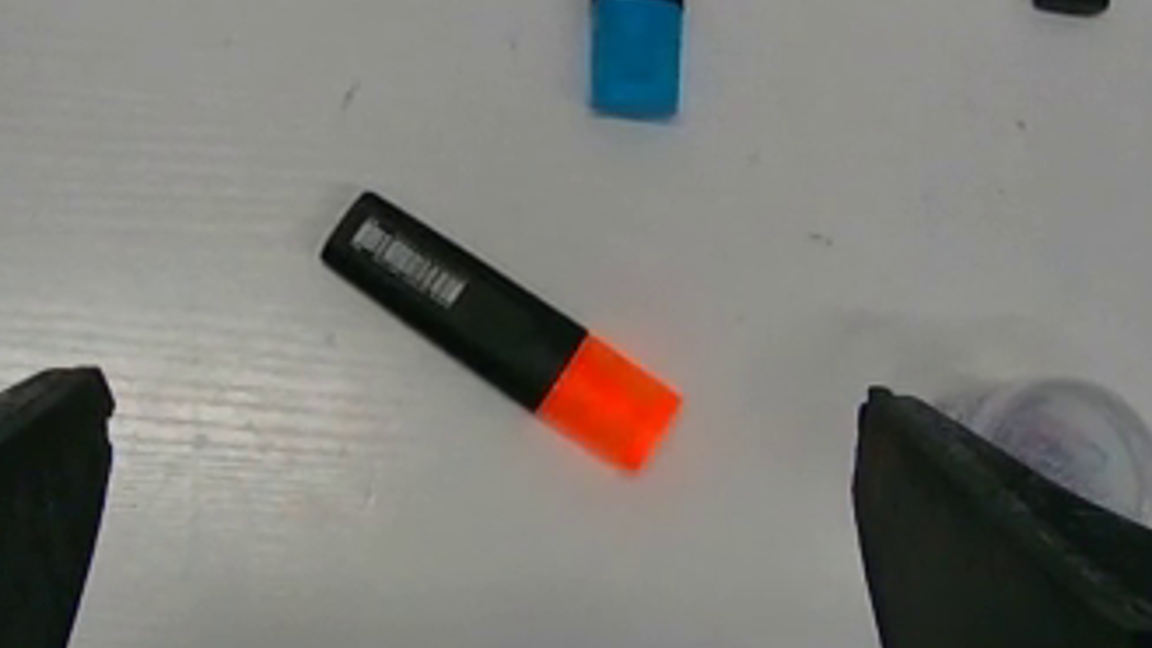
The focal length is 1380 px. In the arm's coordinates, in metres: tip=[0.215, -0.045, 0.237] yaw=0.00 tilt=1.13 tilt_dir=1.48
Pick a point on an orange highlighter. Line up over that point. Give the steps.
Orange highlighter: pixel (502, 327)
Spot straight below the gripper: (359, 518)
Offset right in the image: about 0.036 m
Offset up in the image: about 0.050 m
Image right, in the arm's axes = (cos(yaw), sin(yaw)) = (cos(0.00), sin(0.00)) = (1.000, 0.000)
Image up, in the arm's axes = (-sin(yaw), cos(yaw)) = (0.000, 1.000)
Move = offset right * image right + offset up * image up = 0.036 * (1.000, 0.000) + 0.050 * (0.000, 1.000) = (0.036, 0.050) m
Goal = tip + move = (0.215, -0.045) + (0.036, 0.050) = (0.251, 0.005) m
Distance to move = sqrt(0.036^2 + 0.050^2) = 0.062 m
Already lined up (within 0.02 m)? 0.062 >= 0.02, so no
